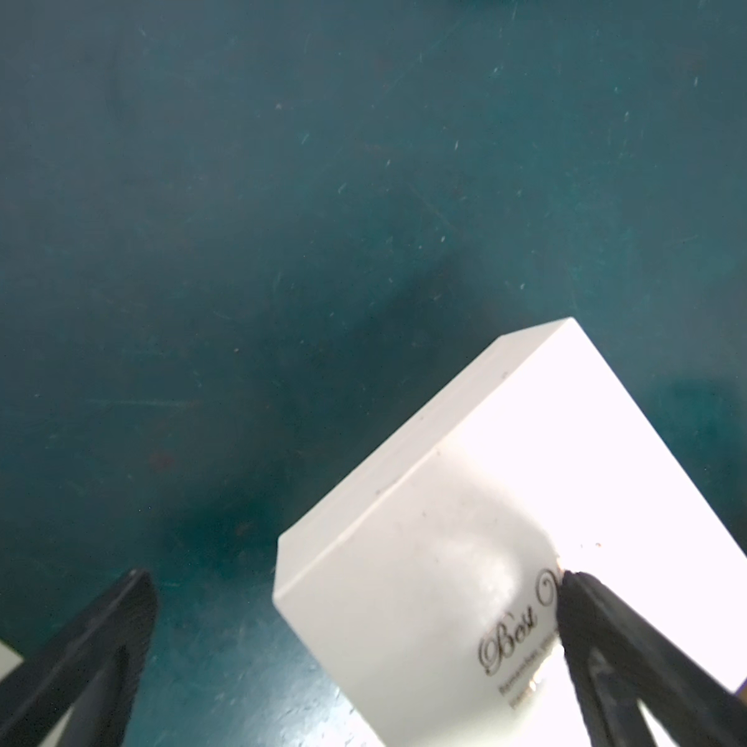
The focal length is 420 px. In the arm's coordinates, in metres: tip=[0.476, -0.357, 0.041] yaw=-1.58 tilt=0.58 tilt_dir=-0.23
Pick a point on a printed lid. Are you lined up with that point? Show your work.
Printed lid: at (511, 493)
Going straight down, the gripper lands at: (359, 601)
Gap right in the picture ≈ 0.032 m
Gap up in the picture ≈ 0.023 m
Picture right, in the arm's axes = (cos(yaw), sin(yaw)) = (cos(-1.58), sin(-1.58)) = (-0.009, -1.000)
Picture up, in the arm's axes = (-sin(yaw), cos(yaw)) = (1.000, -0.009)
Move = gap right × picture right + gap up × picture up = 0.032 × (-0.009, -1.000) + 0.023 × (1.000, -0.009) = (0.023, -0.032) m
Target = tip + move = (0.476, -0.357) + (0.023, -0.032) = (0.499, -0.389) m
Length of the move = √(0.023² + (-0.032)²) = 0.039 m
Lined up (within 0.02 m)? 0.039 ≥ 0.02, so no
